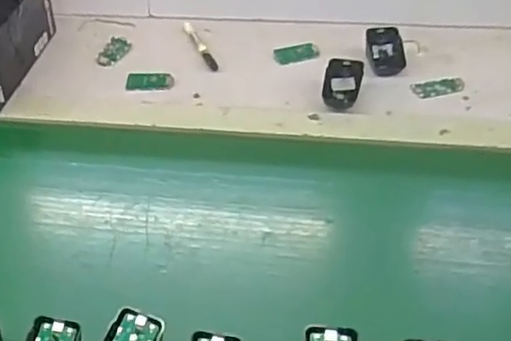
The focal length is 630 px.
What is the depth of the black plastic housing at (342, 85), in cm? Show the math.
Edges: (342, 58), (342, 111)
True size across the line of sight ≈ 6.6 cm
Size in pixels = 111 - 58 = 53 px
Distance from the camera = focal length * true size / size in pixels = 630 * 6.6 / 53 = 78.5 cm
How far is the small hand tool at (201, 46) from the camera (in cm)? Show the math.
Edges: (184, 22), (217, 71)
True size across the line of sight ≈ 8.5 cm
Size in pixels = sqrt((217 - 184)^2 + (71 - 22)^2) = 59 px
Distance from the camera = focal length * true size / size in pixels = 630 * 8.5 / 59 = 90.8 cm
